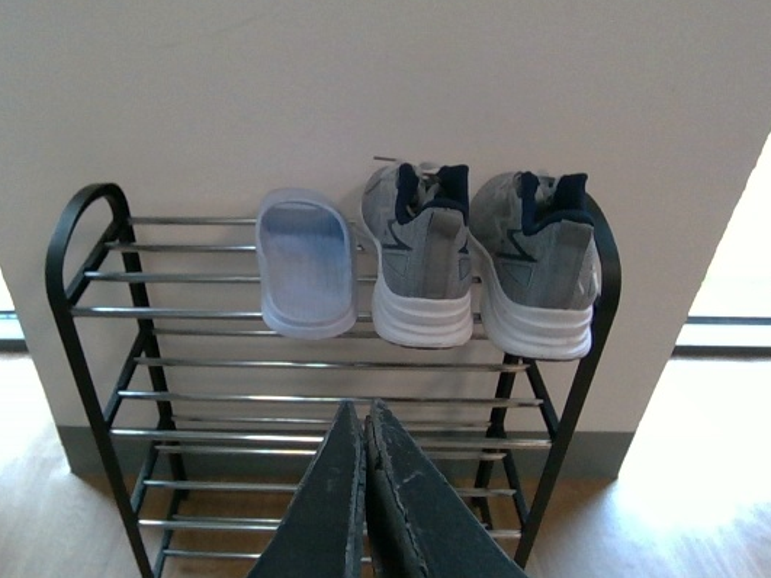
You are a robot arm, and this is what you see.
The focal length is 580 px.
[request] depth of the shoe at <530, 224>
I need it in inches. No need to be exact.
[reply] around 17 in
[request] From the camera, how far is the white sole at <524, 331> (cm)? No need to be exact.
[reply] around 43 cm
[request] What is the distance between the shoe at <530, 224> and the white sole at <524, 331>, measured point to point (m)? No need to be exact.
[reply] around 0.08 m
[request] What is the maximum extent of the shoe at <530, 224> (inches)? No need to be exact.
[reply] around 6 in
